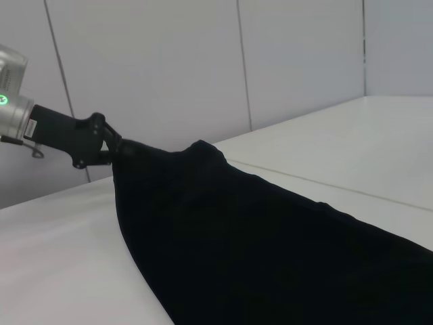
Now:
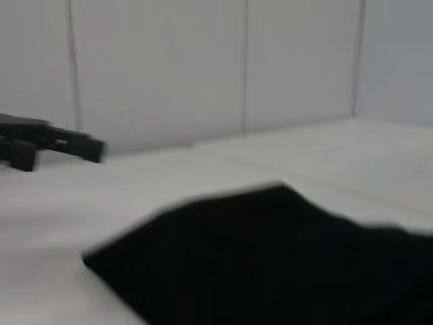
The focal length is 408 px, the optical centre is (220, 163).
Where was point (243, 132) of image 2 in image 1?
[251, 129]
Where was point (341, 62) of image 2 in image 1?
[347, 41]
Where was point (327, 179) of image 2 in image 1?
[338, 178]
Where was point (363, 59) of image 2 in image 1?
[371, 34]
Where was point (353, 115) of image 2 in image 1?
[367, 94]
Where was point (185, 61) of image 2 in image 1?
[181, 65]
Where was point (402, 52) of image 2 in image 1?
[412, 23]
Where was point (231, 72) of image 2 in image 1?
[231, 69]
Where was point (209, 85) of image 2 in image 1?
[209, 86]
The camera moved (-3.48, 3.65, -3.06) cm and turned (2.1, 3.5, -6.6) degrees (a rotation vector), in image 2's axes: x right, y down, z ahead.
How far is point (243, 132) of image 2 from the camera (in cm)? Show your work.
Match in image 1: (251, 129)
Lens distortion: small
Without the rotation = (251, 129) rotated by (-2.1, -3.5, 6.6) degrees = (229, 146)
Parallax in x = 229 − 243 = -14 px
Pixels from centre = 229 − 220 = 9 px
Depth = (focal length × move right − pixels from centre × move ahead) ÷ parallax = (408 × (-3.48) − 9 × (-3.06)) ÷ (-14) = (-1419.84 − (-27.54)) ÷ (-14) = -1392.3 ÷ (-14) = 99.5 cm
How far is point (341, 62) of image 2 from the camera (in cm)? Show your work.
Match in image 1: (347, 41)
Lens distortion: small
Without the rotation = (347, 41) rotated by (-2.1, -3.5, 6.6) degrees = (331, 73)
Parallax in y = 73 − 62 = 11 px
Pixels from centre = 73 − 163 = -90 px
Depth = (focal length × move down − pixels from centre × move ahead) ÷ parallax = (408 × 3.65 − (-90) × (-3.06)) ÷ 11 = (1489.2 − 275.4) ÷ 11 = 1213.8 ÷ 11 = 110.3 cm
